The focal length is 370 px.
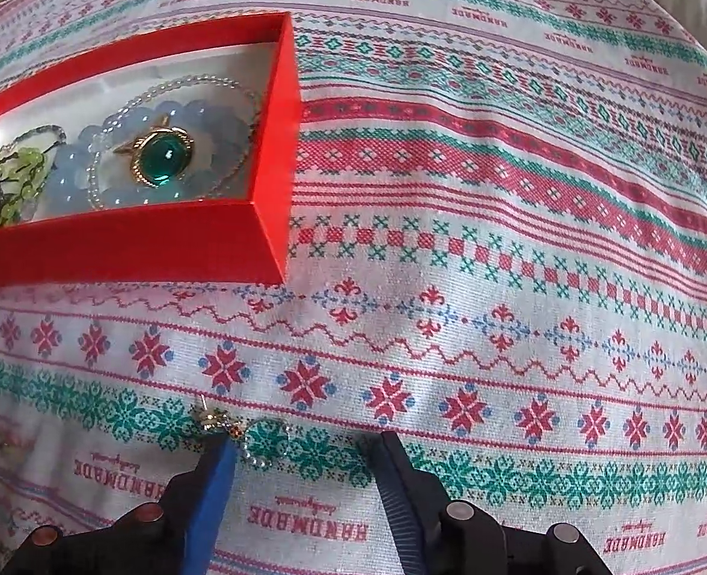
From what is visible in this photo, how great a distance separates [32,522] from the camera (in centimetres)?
8.5

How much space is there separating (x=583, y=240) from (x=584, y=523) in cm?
11.7

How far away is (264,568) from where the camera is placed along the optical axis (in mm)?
91

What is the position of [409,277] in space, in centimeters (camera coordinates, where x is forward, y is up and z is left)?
(13.0, 0.4, -2.0)

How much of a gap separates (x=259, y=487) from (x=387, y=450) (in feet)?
0.145

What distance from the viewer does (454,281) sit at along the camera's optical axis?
0.426 ft

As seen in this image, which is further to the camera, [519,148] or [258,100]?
[519,148]

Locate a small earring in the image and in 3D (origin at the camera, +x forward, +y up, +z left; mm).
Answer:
[238,430], at (111, -46, 37)

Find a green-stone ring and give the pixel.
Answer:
(160,156)

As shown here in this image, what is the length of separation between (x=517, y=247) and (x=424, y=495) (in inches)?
3.99

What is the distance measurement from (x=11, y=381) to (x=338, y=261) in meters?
0.154

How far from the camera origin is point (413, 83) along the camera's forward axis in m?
0.170

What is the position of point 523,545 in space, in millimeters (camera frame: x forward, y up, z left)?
(63, -55, -42)

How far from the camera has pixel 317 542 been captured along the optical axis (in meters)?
0.097

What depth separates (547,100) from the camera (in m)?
0.183

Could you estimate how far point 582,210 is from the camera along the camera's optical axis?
14.9cm

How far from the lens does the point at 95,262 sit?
0.108m

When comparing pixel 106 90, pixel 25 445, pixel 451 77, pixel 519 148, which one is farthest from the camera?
pixel 451 77

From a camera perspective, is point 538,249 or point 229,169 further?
point 538,249
